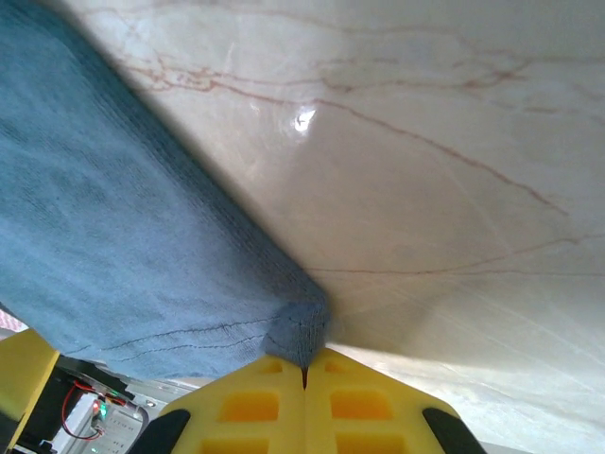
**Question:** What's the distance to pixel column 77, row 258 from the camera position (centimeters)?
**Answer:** I'd say 9.5 centimeters.

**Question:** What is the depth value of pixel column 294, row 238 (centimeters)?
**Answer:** The depth is 6.6 centimeters.

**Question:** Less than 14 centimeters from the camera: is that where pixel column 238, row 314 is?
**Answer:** Yep.

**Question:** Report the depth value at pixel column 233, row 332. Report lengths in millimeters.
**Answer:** It's roughly 97 millimeters from the lens.

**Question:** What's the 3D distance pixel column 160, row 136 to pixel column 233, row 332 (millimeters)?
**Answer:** I'd say 59 millimeters.

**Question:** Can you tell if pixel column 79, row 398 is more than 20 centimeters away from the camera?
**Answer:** Yep.

